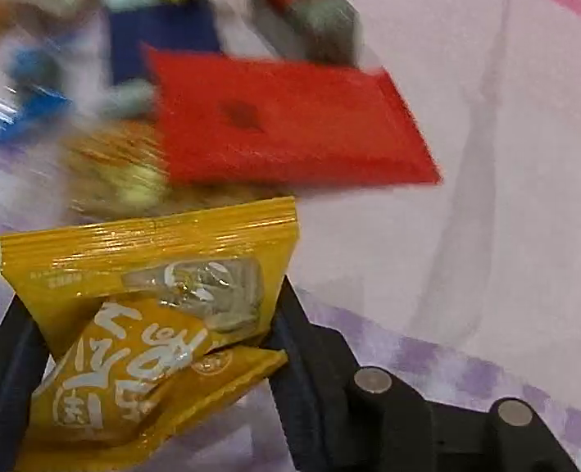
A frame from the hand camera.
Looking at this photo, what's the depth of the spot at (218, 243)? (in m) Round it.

The camera is 0.10 m from the spot at (218, 243).

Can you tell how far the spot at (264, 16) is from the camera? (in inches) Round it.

It's roughly 9 in from the lens.

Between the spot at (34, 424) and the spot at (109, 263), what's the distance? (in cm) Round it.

Roughly 4 cm.

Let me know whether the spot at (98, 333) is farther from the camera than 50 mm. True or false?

True

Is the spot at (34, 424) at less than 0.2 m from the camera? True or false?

True

